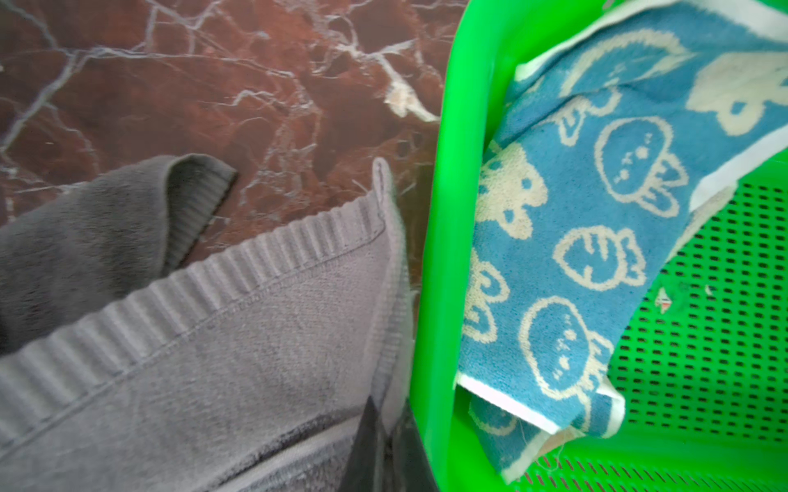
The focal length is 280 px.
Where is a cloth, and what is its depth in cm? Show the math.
Pixel: (647, 111)
Edges: (503, 116), (680, 240)
Apparent size = √((680 − 503)² + (240 − 116)²) = 216 px
Actual size ≈ 11.7 cm
Depth = focal length × actual size / apparent size = 280 × 11.7 / 216 = 15.2 cm
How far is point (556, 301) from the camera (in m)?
0.139
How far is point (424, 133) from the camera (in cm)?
20.0
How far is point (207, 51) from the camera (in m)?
0.198
